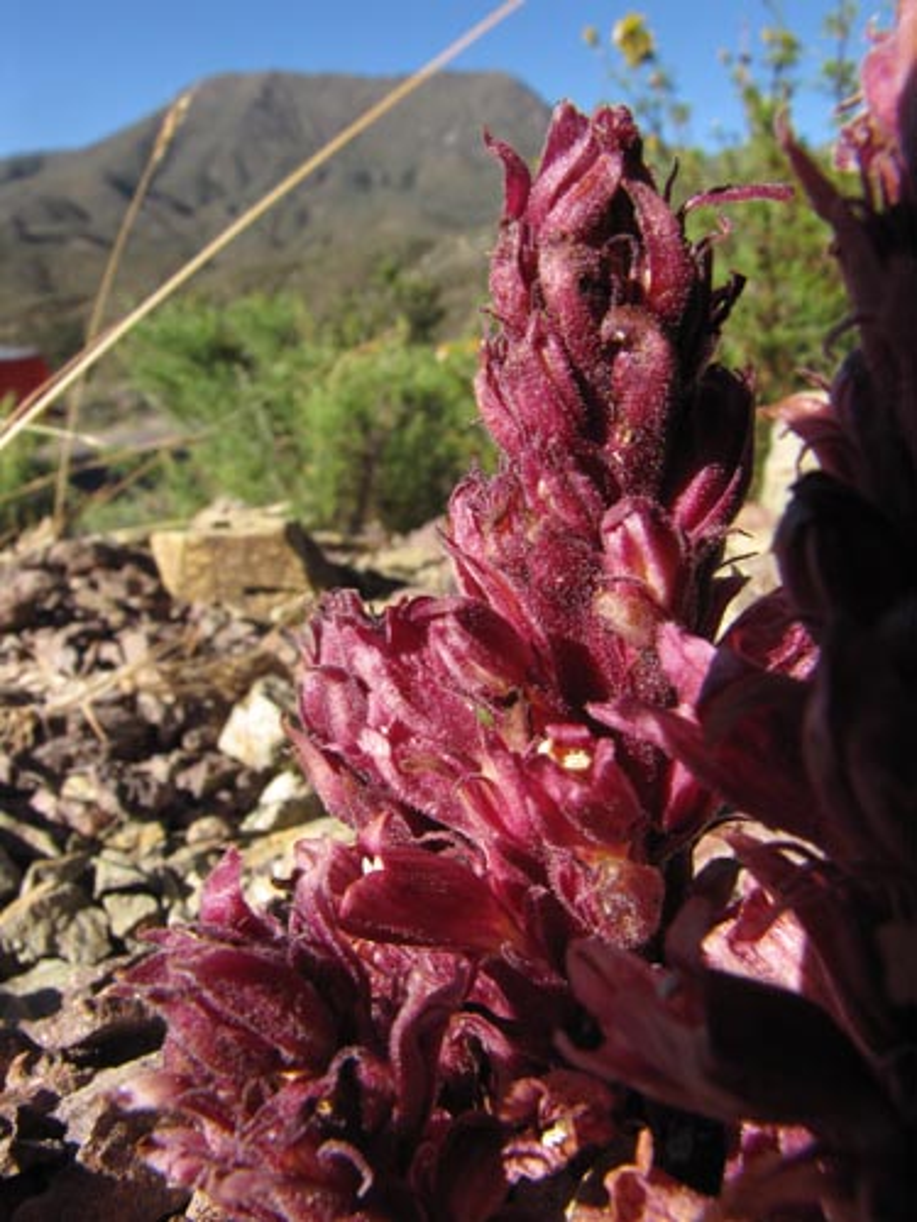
**how far is it the dry grass blade located at <108, 292> to the stone located at <243, 560>
Reply in plain English.**
They're about 18.1 cm apart.

**What is the longest measurement of the stone located at <243, 560>? Reply in plain English.**
Looks like 9.9 cm.

